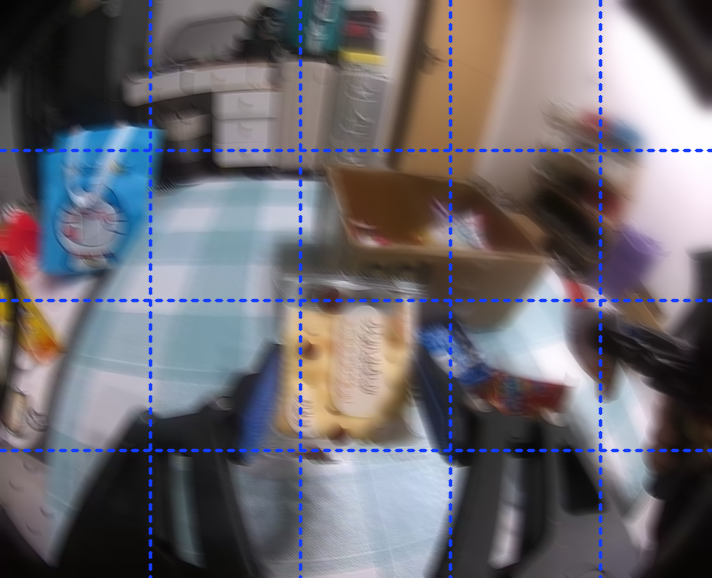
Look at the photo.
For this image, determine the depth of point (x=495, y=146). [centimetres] That's 246.6 cm.
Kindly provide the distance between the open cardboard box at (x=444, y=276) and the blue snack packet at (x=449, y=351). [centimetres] Estimated: 8.1 cm.
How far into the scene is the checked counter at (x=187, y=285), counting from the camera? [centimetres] Somewhere near 32.5 cm.
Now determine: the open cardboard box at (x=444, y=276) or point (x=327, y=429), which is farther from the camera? The farther one is the open cardboard box at (x=444, y=276).
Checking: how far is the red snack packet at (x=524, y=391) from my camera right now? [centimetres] 20.3 cm or so.
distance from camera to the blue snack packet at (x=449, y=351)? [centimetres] Estimated at 26.7 cm.
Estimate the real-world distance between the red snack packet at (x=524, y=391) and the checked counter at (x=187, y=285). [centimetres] My estimate is 41.3 cm.
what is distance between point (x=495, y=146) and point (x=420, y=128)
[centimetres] I'd say 95.5 cm.
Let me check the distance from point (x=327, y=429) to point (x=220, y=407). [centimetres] My estimate is 4.7 cm.
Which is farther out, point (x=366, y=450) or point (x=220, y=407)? I think point (x=366, y=450).
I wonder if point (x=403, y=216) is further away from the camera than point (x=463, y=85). No
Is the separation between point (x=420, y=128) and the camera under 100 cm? No
